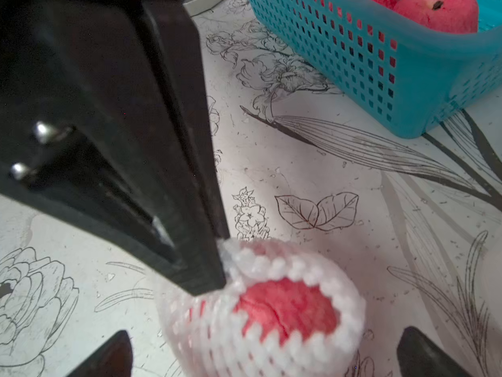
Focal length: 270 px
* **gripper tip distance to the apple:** 21mm.
